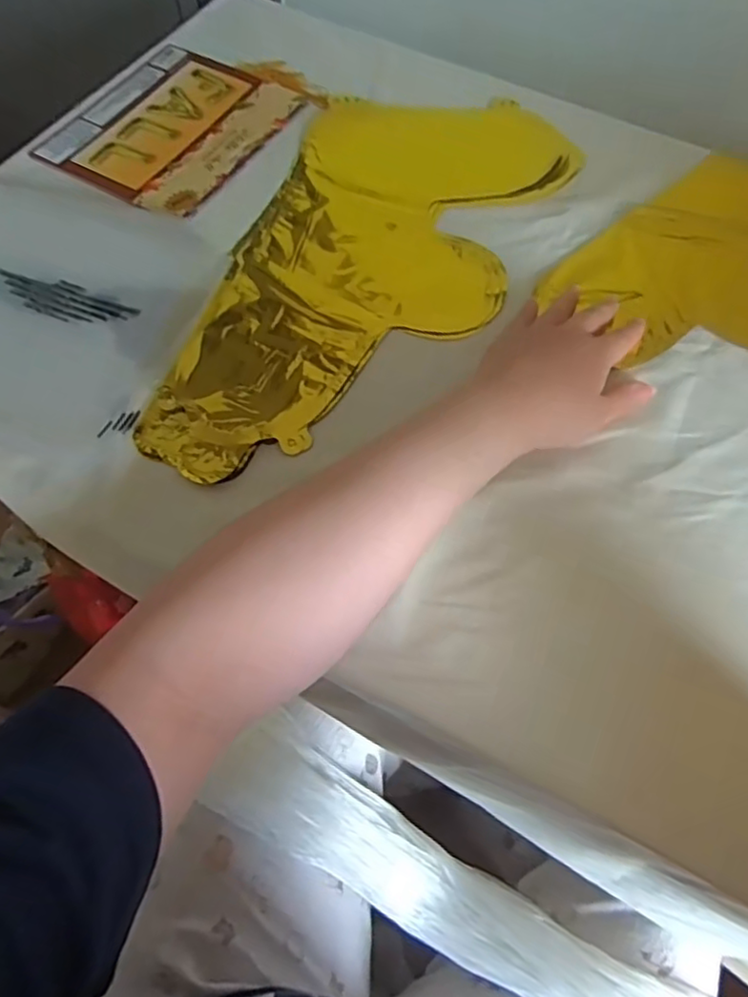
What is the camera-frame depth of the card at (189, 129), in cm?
57.6
